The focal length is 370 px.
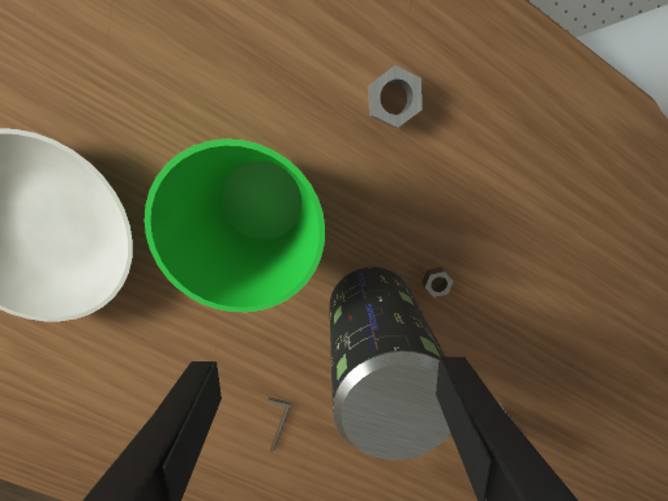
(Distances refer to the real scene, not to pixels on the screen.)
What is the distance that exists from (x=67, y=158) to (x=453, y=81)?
26.0 centimetres

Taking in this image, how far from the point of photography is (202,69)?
241 millimetres

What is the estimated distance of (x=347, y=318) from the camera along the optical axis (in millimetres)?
224

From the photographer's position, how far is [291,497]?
0.361m

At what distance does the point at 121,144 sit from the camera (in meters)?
0.254

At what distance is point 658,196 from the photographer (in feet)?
0.906

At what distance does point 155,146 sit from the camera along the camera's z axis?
0.838ft

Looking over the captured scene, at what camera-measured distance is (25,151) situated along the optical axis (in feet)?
0.790

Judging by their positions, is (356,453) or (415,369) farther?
(356,453)

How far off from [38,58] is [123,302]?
174 millimetres

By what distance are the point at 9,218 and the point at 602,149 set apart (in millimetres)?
427

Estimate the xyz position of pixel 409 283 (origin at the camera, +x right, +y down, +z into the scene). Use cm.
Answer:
(6.0, 2.6, 29.3)

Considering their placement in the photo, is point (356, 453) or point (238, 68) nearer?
point (238, 68)

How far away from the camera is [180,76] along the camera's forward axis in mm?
242

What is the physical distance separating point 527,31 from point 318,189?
0.170m

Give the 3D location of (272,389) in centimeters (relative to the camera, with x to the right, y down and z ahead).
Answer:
(-5.4, 12.1, 32.1)

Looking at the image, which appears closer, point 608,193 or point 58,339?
point 608,193
